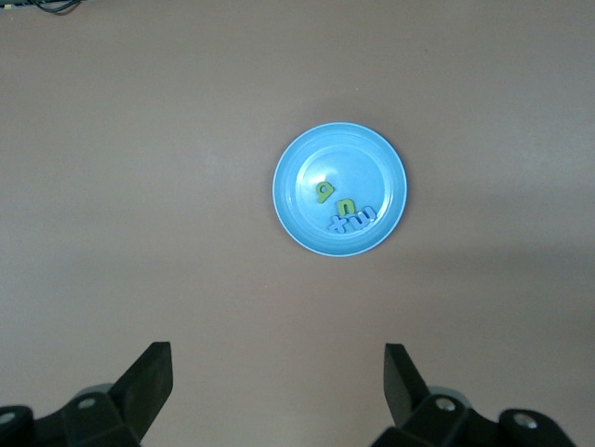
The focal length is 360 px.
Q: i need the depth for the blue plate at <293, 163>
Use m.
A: Roughly 0.554m
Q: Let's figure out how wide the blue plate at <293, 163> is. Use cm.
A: Roughly 20.1cm
